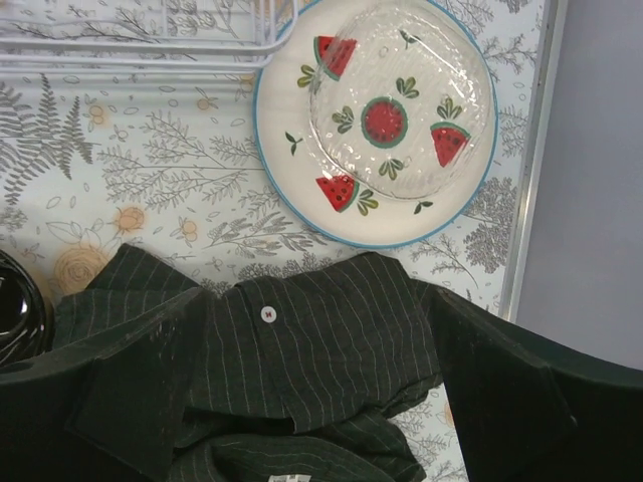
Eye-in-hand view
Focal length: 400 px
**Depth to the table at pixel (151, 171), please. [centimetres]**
I'd estimate 30.6cm.

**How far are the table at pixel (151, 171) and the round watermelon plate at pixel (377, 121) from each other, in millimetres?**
The distance is about 186mm.

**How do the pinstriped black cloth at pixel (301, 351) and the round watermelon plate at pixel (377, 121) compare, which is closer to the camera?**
The pinstriped black cloth is closest.

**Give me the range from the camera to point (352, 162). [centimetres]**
32.8cm.

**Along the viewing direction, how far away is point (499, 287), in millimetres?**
Point (499, 287) sits about 380mm away.

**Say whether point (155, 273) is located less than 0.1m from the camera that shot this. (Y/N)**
N

